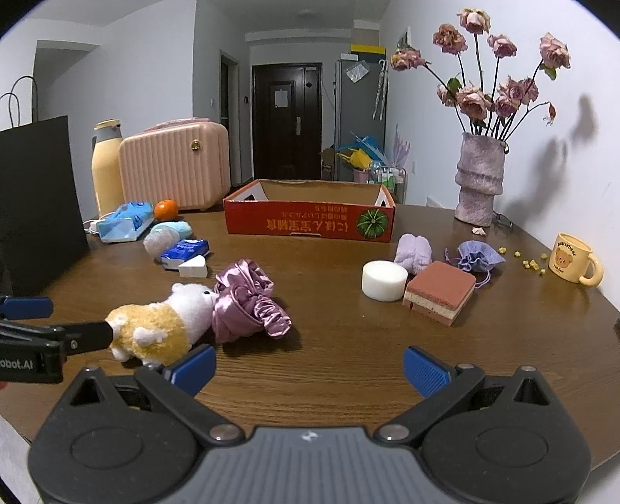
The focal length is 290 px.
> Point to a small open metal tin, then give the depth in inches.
Small open metal tin not found.
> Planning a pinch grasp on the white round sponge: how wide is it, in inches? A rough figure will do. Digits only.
2
